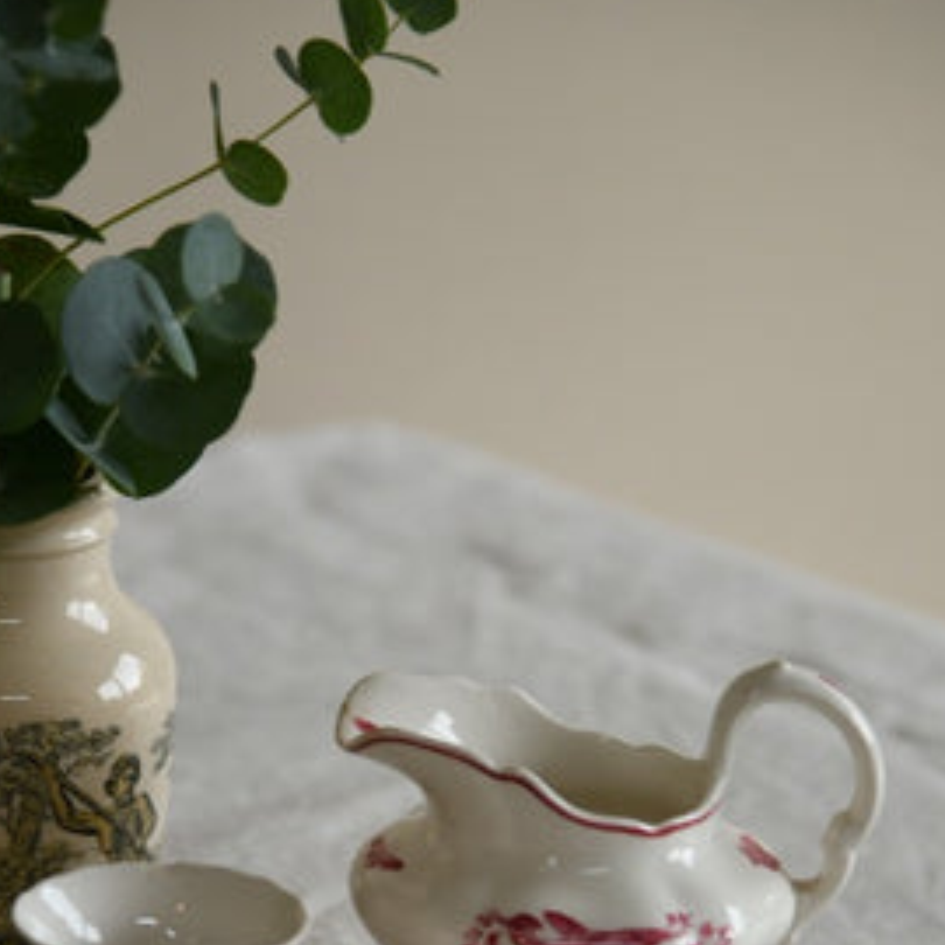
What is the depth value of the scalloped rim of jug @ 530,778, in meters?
0.990 meters
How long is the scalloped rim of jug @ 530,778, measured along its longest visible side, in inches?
4.0 inches
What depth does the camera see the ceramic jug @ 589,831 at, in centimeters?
99.5 centimeters
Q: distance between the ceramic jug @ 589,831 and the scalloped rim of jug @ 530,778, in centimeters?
2.1 centimeters
